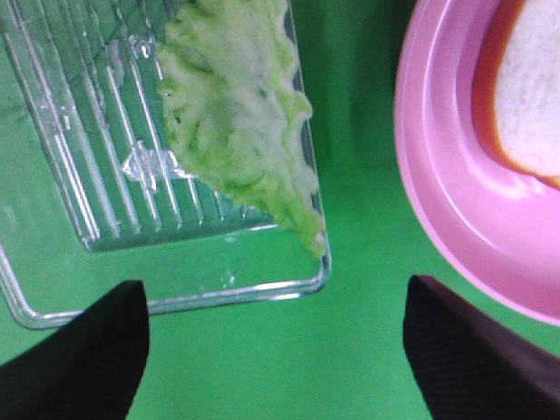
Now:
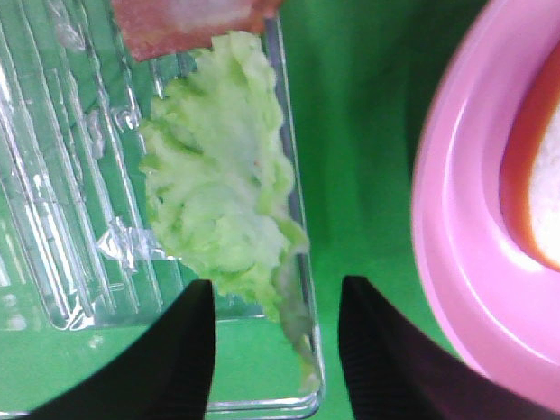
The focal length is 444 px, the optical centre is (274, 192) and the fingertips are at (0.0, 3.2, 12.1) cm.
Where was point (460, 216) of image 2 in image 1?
[437, 128]
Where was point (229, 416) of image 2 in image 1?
[245, 297]
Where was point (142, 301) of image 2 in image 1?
[163, 220]
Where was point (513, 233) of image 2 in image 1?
[482, 142]
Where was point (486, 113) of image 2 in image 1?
[460, 30]
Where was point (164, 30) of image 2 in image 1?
out of view
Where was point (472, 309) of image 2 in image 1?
[449, 213]
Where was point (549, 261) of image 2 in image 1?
[513, 163]
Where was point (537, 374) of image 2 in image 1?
[501, 267]
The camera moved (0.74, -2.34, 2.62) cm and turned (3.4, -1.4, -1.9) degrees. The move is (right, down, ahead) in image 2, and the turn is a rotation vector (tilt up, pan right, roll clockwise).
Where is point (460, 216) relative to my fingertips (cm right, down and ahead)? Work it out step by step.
Match in image 1: (437, 128)
Lens distortion: small
Corrected for the turn = (437, 128) rotated by (-3.4, 1.4, 1.9) degrees = (450, 160)
Parallax in y = 160 − 216 = -56 px
Pixels from centre = 160 − 192 = -32 px
Depth = (focal length × move down − pixels from centre × move ahead) / parallax = (444 × (-2.34) − (-32) × 2.62) / (-56) = (-1038.96 − (-83.84)) / (-56) = -955.12 / (-56) = 17.1 cm
Right of the camera = (x − centre x) × depth / focal length = (460 − 274) × 17.1 / 444 = 7.2 cm
Down from the camera = (y − centre y) × depth / focal length = (216 − 192) × 17.1 / 444 = 0.9 cm
From the fingertips = (right, down, depth) − fingertips = (7.2, 0.9, 17.1) − (0.0, 3.2, 12.1) = (7.2, -2.3, 5.0) cm
Is that point where the fingertips would close? no
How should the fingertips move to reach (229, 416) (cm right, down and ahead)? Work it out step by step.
Match in image 1: (245, 297)
Lens distortion: small
Corrected for the turn = (245, 297) rotated by (-3.4, 1.4, 1.9) degrees = (252, 324)
Parallax in y = 324 − 416 = -92 px
Pixels from centre = 324 − 192 = 132 px
Depth = (focal length × move down − pixels from centre × move ahead) / parallax = (444 × (-2.34) − 132 × 2.62) / (-92) = (-1038.96 − 345.84) / (-92) = -1384.8 / (-92) = 15.1 cm
Right of the camera = (x − centre x) × depth / focal length = (229 − 274) × 15.1 / 444 = -1.5 cm
Down from the camera = (y − centre y) × depth / focal length = (416 − 192) × 15.1 / 444 = 7.6 cm
From the fingertips = (right, down, depth) − fingertips = (-1.5, 7.6, 15.1) − (0.0, 3.2, 12.1) = (-1.5, 4.4, 3.0) cm
Is that point where the fingertips would close? no
